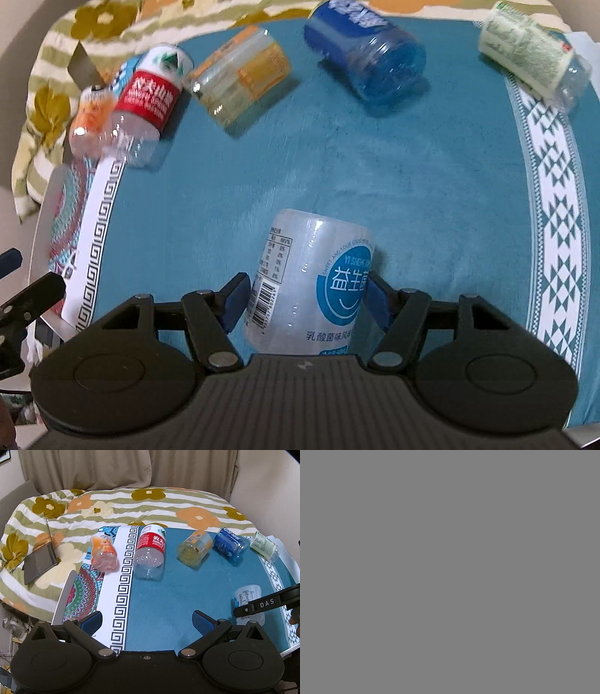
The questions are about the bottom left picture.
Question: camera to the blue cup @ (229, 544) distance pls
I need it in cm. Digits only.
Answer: 29.4

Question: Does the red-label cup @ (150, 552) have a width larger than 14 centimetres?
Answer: No

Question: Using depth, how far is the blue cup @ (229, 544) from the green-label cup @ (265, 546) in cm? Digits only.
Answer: 16.4

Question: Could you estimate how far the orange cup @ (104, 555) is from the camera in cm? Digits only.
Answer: 26.2

